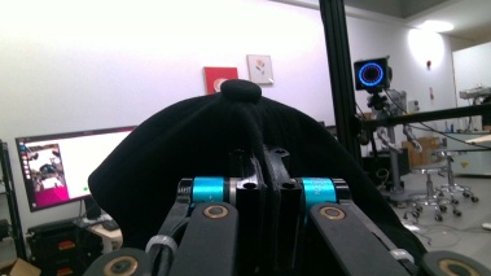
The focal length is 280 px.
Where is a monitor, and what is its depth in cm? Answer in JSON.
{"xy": [60, 158], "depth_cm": 142.9}
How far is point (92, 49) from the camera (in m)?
2.69
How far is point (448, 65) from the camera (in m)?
5.86
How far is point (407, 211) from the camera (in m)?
2.91
